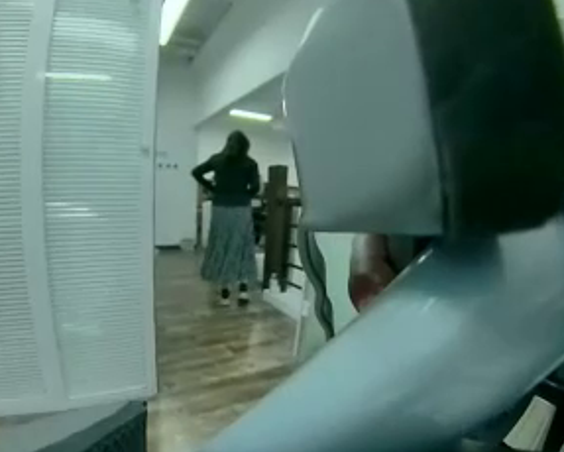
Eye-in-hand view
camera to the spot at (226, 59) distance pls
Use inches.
153.3 inches
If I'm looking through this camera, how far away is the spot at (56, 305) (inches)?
39.8 inches
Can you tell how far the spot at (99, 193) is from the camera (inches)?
43.0 inches
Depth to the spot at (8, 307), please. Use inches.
34.9 inches
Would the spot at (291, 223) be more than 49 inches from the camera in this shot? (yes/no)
Yes
